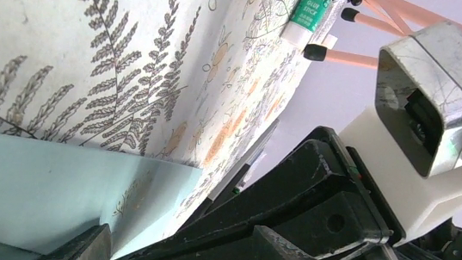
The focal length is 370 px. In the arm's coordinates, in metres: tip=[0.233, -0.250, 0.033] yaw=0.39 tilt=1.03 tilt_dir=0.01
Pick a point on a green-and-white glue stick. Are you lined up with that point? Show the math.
Green-and-white glue stick: pixel (298, 25)
Spot straight below the gripper: (122, 198)
Error right in the picture ≈ 0.183 m
Error up in the picture ≈ -0.054 m (as if seen from straight overhead; perspective puts the point's pixel above the landing spot)
Picture right, in the arm's axes = (cos(yaw), sin(yaw)) = (cos(0.39), sin(0.39)) = (0.925, 0.380)
Picture up, in the arm's axes = (-sin(yaw), cos(yaw)) = (-0.380, 0.925)
Move = error right * picture right + error up * picture up = 0.183 * (0.925, 0.380) + (-0.054) * (-0.380, 0.925) = (0.190, 0.020) m
Target = tip + move = (0.233, -0.250) + (0.190, 0.020) = (0.423, -0.230) m
Distance to move = sqrt(0.190^2 + 0.020^2) = 0.191 m
Lined up (within 0.02 m)? 0.191 >= 0.02, so no
